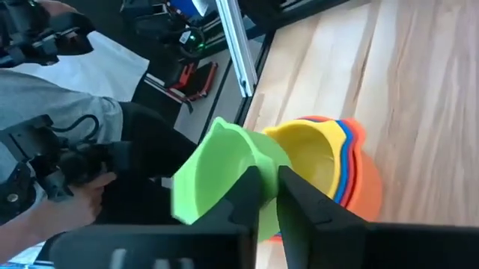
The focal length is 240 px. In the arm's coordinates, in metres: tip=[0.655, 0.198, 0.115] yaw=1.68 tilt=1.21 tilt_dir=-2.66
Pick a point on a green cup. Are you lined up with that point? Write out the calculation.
Green cup: pixel (235, 149)
Spot straight below the gripper: (358, 230)
Error right in the image ≈ -0.017 m
Error up in the image ≈ 0.023 m
Image right, in the arm's axes = (cos(yaw), sin(yaw)) = (cos(1.68), sin(1.68)) = (-0.109, 0.994)
Image up, in the arm's axes = (-sin(yaw), cos(yaw)) = (-0.994, -0.109)
Move = error right × image right + error up × image up = -0.017 × (-0.109, 0.994) + 0.023 × (-0.994, -0.109) = (-0.021, -0.019) m
Target = tip + move = (0.655, 0.198) + (-0.021, -0.019) = (0.634, 0.179) m
Length of the move = √((-0.021)² + (-0.019)²) = 0.028 m
Lined up (within 0.02 m)? 0.028 ≥ 0.02, so no
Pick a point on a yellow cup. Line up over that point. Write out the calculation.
Yellow cup: pixel (311, 140)
Spot straight below the gripper: (358, 230)
Error right in the image ≈ 0.004 m
Error up in the image ≈ 0.046 m
Image right, in the arm's axes = (cos(yaw), sin(yaw)) = (cos(1.68), sin(1.68)) = (-0.109, 0.994)
Image up, in the arm's axes = (-sin(yaw), cos(yaw)) = (-0.994, -0.109)
Move = error right × image right + error up × image up = 0.004 × (-0.109, 0.994) + 0.046 × (-0.994, -0.109) = (-0.046, -0.001) m
Target = tip + move = (0.655, 0.198) + (-0.046, -0.001) = (0.609, 0.197) m
Length of the move = √((-0.046)² + (-0.001)²) = 0.046 m
Already lined up (within 0.02 m)? 0.046 ≥ 0.02, so no
